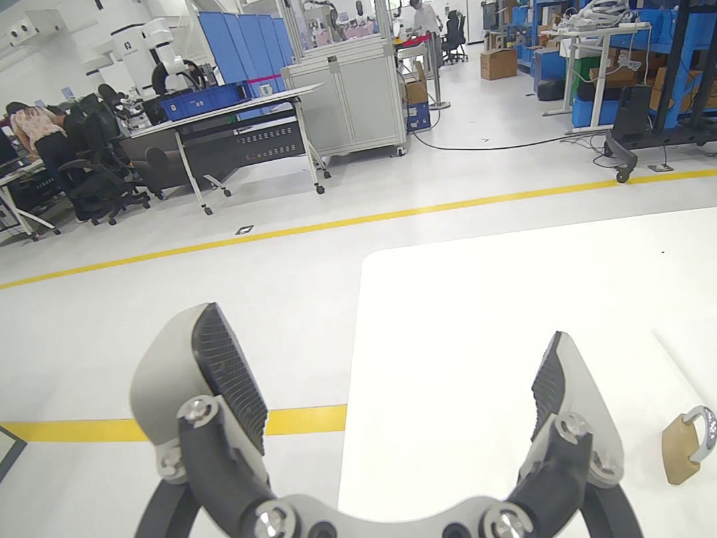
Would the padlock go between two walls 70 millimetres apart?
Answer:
Yes
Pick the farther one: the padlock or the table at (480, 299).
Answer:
The table
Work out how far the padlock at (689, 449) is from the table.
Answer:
About 248 millimetres
